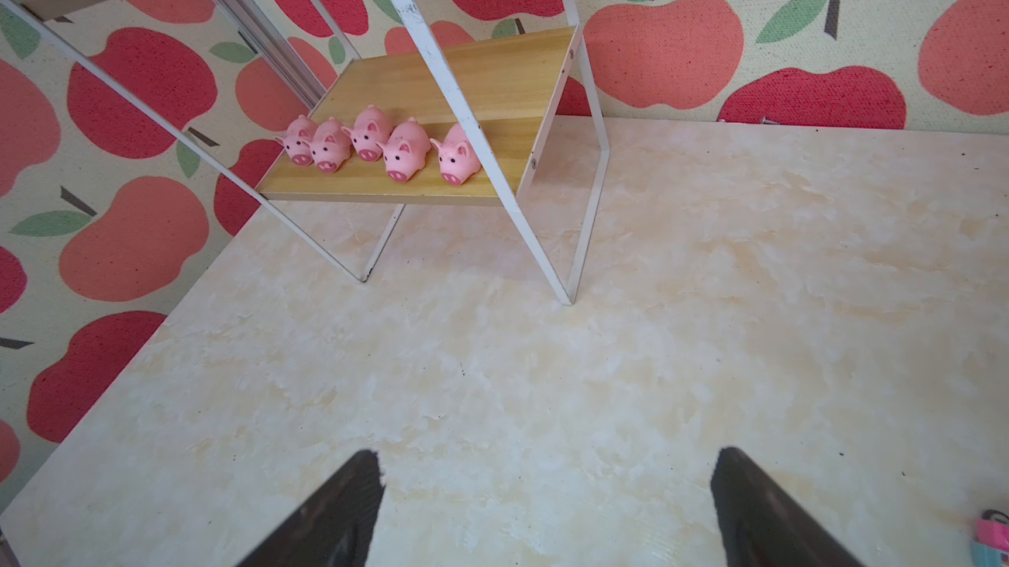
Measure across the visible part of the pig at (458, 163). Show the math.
Real size ≈ 3.2 cm
Endpoints: (445, 138), (466, 179)
Size in pixels = √((466 − 445)² + (179 − 138)²) = 46 px
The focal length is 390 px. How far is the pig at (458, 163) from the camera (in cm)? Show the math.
Depth = focal length × real size ÷ size in pixels = 390 × 3.2 ÷ 46 = 27.1 cm
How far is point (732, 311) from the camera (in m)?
0.35
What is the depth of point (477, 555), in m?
0.31
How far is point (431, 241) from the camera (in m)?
0.51
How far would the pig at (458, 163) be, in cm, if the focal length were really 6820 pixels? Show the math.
Depth = focal length × real size ÷ size in pixels = 6820 × 3.2 ÷ 46 = 474.4 cm
